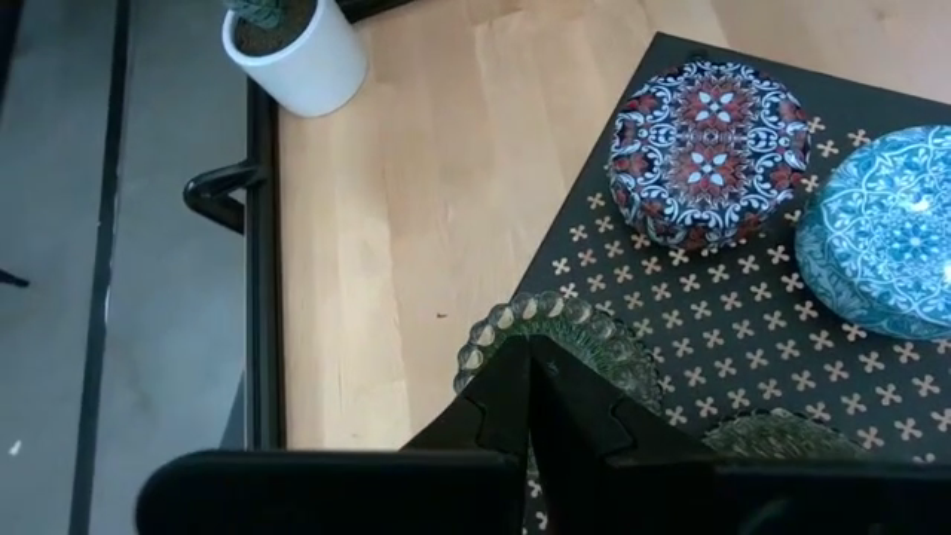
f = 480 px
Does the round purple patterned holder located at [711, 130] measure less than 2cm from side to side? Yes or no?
no
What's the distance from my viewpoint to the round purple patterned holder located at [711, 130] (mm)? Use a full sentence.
The round purple patterned holder located at [711, 130] is at a depth of 157mm.
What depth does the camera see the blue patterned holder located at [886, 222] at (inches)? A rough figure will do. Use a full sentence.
The depth of the blue patterned holder located at [886, 222] is 5in.
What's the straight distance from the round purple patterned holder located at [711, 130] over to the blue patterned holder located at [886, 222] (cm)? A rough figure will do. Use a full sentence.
As the crow flies, the round purple patterned holder located at [711, 130] to the blue patterned holder located at [886, 222] is 6cm.
